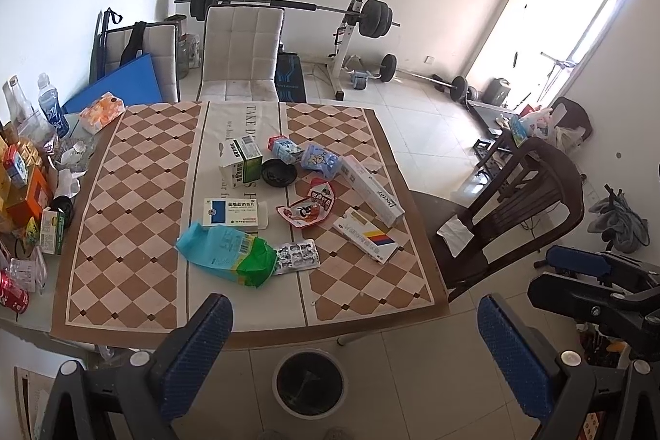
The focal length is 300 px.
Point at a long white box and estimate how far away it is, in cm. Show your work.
Pixel: (374, 190)
Edge pixels: (340, 157), (397, 219)
Span in the image = √((397 - 340)² + (219 - 157)²) = 84 px
Real span ≈ 15.1 cm
Depth = focal length · real span / span in the image = 300 · 15.1 / 84 = 53.9 cm
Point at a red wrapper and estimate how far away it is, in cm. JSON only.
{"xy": [309, 208], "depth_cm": 48.6}
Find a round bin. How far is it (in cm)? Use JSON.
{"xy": [309, 381], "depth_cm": 88.8}
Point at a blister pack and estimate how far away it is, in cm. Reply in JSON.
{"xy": [297, 256], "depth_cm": 42.1}
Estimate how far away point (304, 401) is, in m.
0.838
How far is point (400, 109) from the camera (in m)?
2.180
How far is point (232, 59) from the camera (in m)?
1.186
